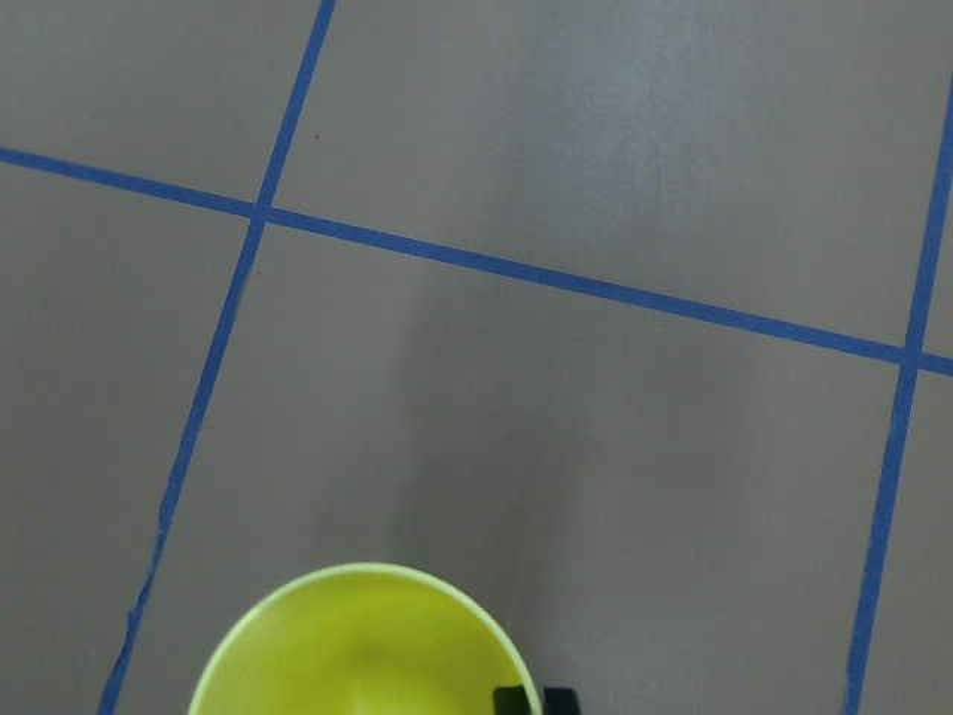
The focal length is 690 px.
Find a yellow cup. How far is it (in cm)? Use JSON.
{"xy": [355, 639], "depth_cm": 20.5}
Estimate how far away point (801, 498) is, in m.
0.34
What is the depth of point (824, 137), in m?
0.38
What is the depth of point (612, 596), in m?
0.35
